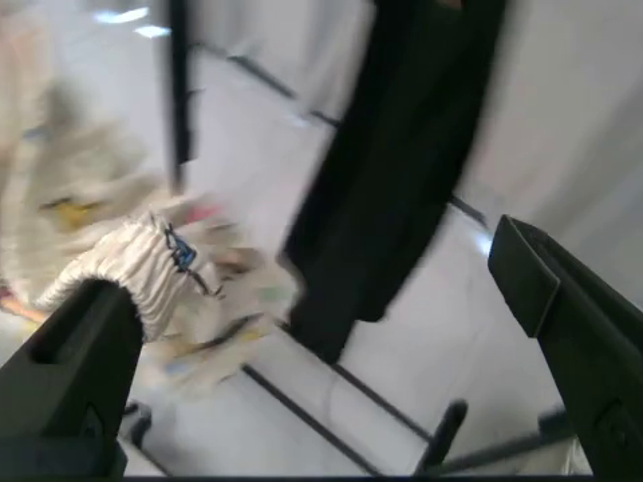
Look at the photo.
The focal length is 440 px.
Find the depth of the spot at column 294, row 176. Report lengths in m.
Approximately 1.41 m.
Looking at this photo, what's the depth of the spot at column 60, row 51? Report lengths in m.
Approximately 1.48 m.
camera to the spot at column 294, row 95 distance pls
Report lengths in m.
Approximately 1.56 m.
